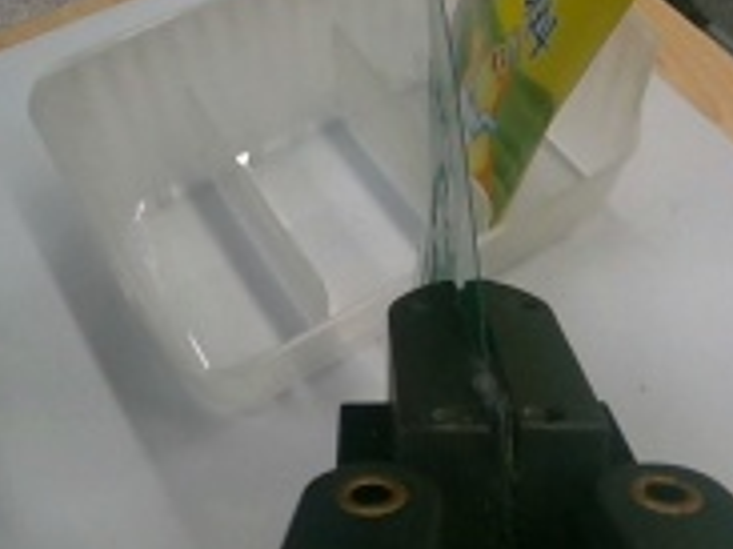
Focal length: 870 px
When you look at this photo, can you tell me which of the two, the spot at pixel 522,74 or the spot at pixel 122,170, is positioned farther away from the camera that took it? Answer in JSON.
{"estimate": "spot at pixel 122,170"}
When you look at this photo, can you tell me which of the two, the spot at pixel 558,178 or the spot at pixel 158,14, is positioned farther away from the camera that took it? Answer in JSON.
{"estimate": "spot at pixel 158,14"}
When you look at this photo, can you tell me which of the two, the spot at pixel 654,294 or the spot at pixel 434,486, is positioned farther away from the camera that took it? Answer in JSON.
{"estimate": "spot at pixel 654,294"}
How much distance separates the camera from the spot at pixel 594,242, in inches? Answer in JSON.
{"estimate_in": 16.1}
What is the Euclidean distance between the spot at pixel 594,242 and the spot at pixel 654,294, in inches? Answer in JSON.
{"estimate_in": 1.5}
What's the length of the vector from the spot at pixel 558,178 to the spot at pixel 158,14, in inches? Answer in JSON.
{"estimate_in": 10.2}
